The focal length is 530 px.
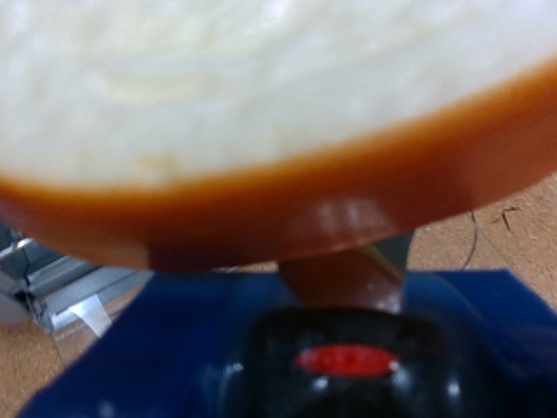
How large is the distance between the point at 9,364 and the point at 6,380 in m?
0.01

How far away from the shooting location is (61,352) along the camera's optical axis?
404 millimetres

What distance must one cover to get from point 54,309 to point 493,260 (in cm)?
32.0

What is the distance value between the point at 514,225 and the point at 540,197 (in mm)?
34

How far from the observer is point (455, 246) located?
16.63 inches

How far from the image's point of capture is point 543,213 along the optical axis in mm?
427

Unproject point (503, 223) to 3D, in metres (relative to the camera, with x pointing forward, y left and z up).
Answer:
(0.427, -0.172, -0.013)

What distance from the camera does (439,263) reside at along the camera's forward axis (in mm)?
417

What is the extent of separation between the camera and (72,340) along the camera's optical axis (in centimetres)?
40.8

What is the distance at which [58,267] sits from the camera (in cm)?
33.5

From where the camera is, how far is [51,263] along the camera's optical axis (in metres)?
0.33

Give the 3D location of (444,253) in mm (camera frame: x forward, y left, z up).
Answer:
(420, -124, -36)

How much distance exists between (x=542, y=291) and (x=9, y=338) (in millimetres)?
406

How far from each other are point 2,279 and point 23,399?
130 millimetres

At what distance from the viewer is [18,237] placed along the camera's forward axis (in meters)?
0.30

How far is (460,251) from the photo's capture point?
16.55 inches

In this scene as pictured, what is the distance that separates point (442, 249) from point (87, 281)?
0.866 ft

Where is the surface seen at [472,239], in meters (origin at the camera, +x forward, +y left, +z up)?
(0.424, -0.147, -0.025)
